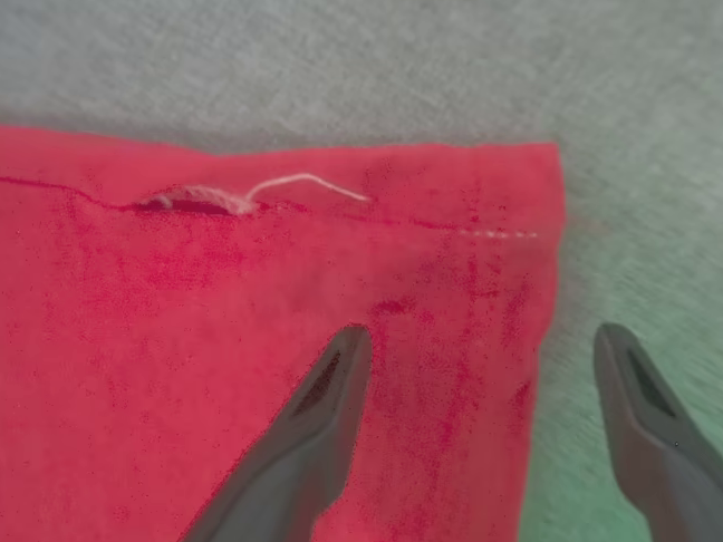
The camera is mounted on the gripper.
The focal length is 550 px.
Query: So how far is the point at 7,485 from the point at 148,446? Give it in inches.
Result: 1.2
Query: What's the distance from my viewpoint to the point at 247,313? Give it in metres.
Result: 0.120
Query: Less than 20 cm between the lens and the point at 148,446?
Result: yes
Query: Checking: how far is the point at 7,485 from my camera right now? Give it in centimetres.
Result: 12.9
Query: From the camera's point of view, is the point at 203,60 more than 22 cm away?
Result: no
